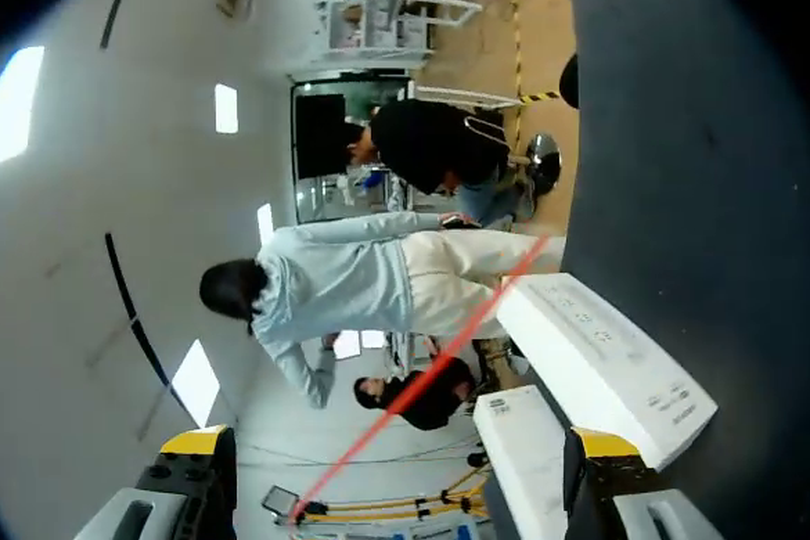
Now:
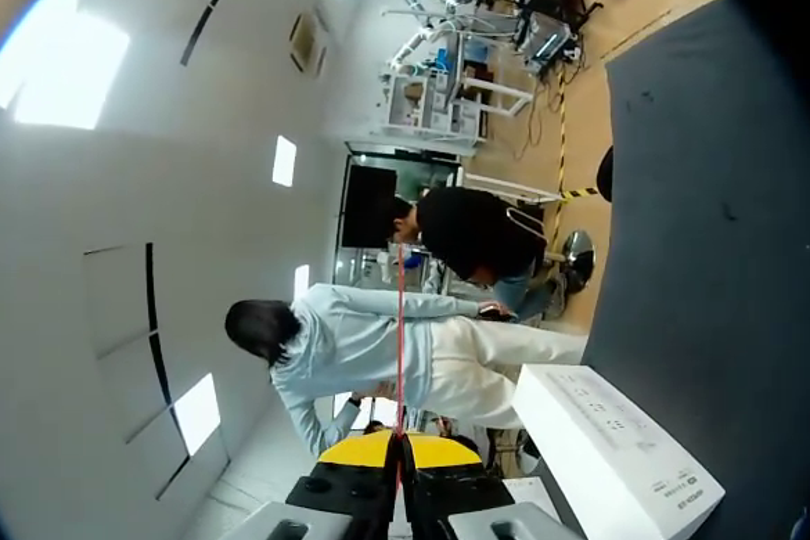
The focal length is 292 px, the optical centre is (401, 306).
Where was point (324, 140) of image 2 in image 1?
[264, 77]
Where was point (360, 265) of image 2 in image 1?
[321, 192]
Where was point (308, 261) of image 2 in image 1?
[267, 199]
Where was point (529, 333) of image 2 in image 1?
[503, 238]
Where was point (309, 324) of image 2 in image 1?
[279, 266]
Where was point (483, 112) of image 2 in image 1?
[430, 25]
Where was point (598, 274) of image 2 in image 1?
[568, 180]
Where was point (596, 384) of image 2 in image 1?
[579, 293]
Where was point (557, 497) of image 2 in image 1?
[556, 409]
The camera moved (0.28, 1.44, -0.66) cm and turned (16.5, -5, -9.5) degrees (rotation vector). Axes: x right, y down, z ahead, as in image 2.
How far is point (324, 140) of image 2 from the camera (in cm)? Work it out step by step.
Same point in image 1: (264, 77)
Lens distortion: too large to triangulate
Depth by eye ≈ 428.3 cm
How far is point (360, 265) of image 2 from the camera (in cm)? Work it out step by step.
Same point in image 1: (321, 192)
Lens distortion: too large to triangulate
Depth by eye ≈ 596.4 cm
